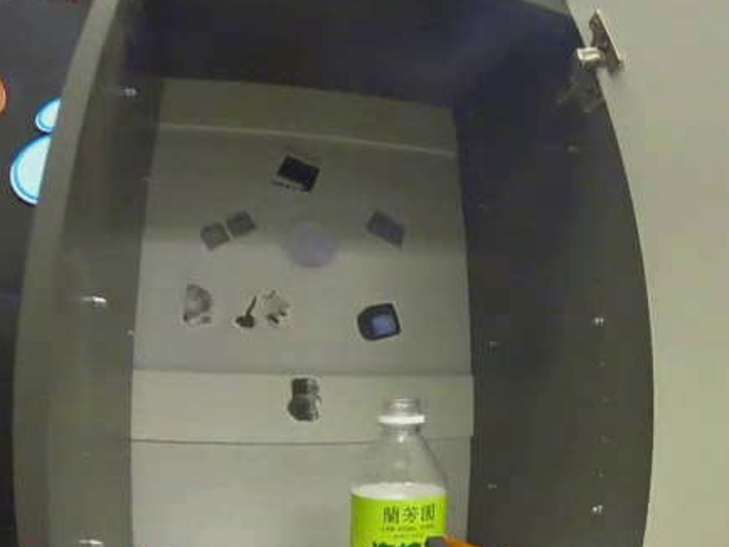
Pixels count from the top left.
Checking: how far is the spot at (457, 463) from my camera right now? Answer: About 55.7 centimetres.
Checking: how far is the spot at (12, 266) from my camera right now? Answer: About 63.7 centimetres.
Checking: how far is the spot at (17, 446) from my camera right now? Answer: About 19.2 centimetres.
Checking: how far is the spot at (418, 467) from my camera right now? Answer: About 31.0 centimetres.
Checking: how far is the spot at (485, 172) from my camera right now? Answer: About 59.6 centimetres.
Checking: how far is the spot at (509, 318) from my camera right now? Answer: About 53.4 centimetres.
